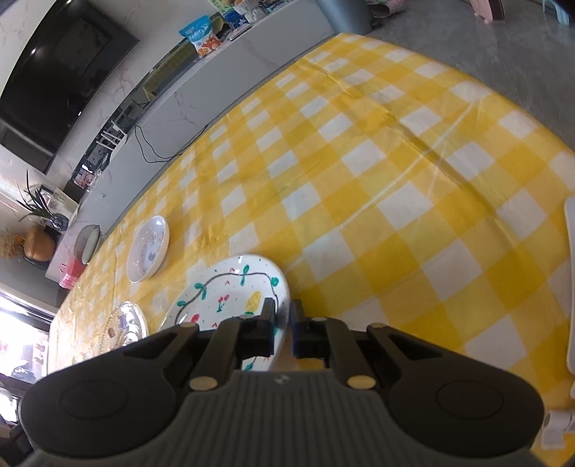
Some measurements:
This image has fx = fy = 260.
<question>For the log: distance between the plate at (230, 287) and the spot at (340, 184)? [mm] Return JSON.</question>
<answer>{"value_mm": 116}</answer>
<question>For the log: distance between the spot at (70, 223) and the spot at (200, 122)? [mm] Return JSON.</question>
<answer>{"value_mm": 1308}</answer>
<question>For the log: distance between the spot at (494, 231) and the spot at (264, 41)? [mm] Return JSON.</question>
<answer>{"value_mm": 1526}</answer>
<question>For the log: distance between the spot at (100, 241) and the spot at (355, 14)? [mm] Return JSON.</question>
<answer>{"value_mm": 1910}</answer>
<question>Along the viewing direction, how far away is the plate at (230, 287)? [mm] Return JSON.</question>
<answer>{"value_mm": 188}</answer>
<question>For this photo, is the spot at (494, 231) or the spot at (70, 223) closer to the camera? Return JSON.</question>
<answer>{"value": "spot at (494, 231)"}</answer>
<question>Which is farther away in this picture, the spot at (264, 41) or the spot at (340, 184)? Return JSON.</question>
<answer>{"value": "spot at (264, 41)"}</answer>
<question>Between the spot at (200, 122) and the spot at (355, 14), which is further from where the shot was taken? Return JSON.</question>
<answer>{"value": "spot at (200, 122)"}</answer>
